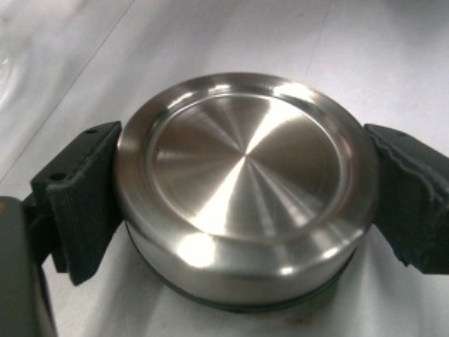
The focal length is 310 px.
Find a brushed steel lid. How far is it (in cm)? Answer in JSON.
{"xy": [229, 242], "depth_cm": 7.1}
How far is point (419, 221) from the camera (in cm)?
7.6
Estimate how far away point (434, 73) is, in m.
0.127
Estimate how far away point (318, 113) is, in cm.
9.3
